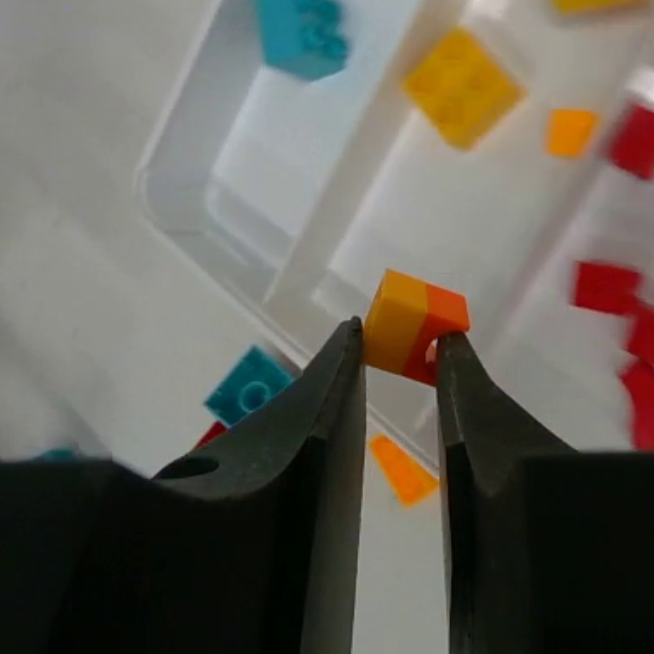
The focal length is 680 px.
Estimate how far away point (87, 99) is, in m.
0.371
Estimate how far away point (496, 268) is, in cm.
25.8
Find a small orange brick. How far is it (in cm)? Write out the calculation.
Location: (414, 322)
Opposite edges: (398, 375), (431, 285)
Apparent size = sqrt((431 - 398)^2 + (375 - 285)^2) = 96 px
Physical size: about 2.1 cm
Depth = focal length * physical size / apparent size = 680 * 2.1 / 96 = 14.9 cm
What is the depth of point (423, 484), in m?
0.275
